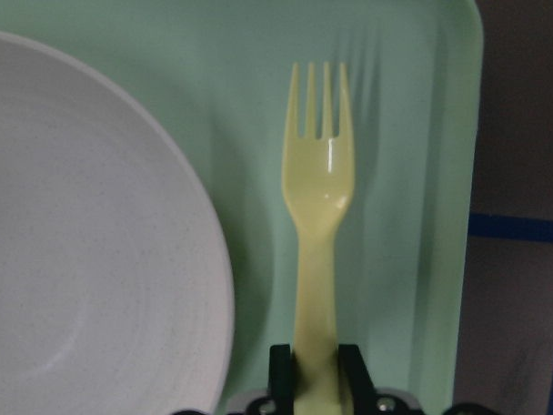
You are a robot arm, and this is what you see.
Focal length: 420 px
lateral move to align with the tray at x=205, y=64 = Left by 0.044 m.
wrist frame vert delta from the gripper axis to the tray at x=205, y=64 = Up by 0.119 m.
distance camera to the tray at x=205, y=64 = 0.170 m.
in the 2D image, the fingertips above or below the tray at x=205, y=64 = Below.
